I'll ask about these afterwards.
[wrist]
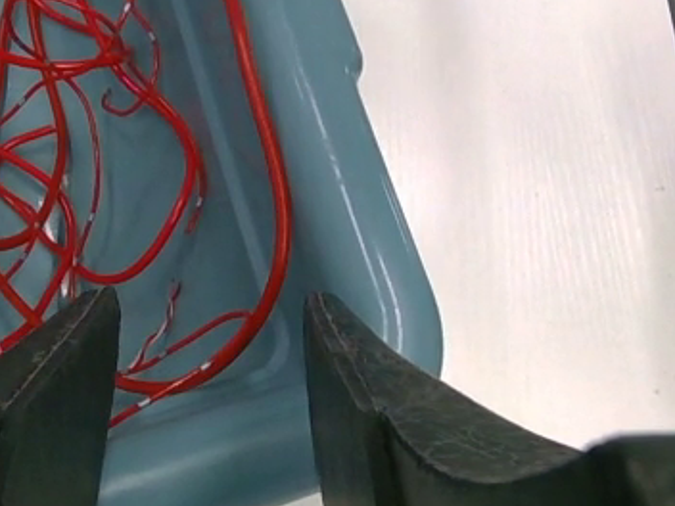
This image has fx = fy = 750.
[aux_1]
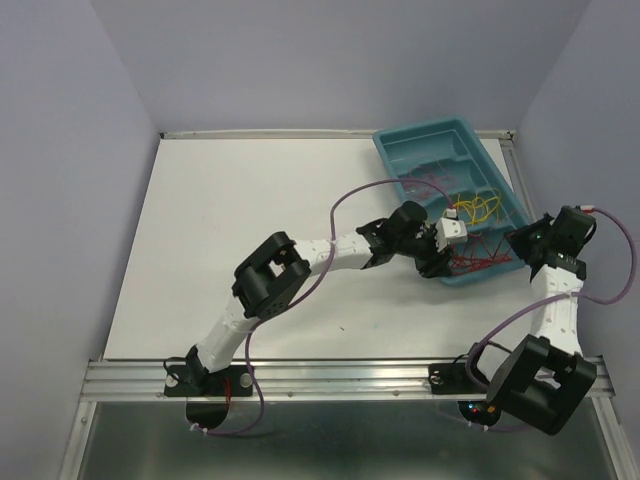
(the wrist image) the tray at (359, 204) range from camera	16 centimeters
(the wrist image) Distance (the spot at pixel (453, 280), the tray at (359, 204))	11 centimeters
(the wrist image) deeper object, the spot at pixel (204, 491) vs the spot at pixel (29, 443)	the spot at pixel (204, 491)
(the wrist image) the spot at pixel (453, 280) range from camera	26 centimeters
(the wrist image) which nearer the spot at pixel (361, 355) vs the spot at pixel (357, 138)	the spot at pixel (361, 355)
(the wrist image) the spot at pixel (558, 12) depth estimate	30 centimeters
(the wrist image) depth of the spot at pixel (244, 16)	17 centimeters
